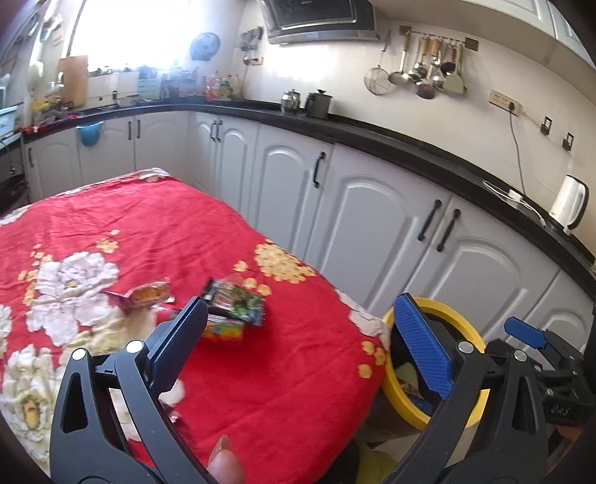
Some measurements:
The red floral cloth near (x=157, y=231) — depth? Roughly 12.9 inches.
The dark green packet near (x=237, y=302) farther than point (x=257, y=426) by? Roughly 3.9 inches.
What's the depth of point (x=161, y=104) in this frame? Roughly 46.9 inches.
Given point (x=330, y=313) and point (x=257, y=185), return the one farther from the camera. Point (x=257, y=185).
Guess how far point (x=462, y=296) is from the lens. Roughly 20.0 inches.
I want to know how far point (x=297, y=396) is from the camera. Roughly 6.9 inches.
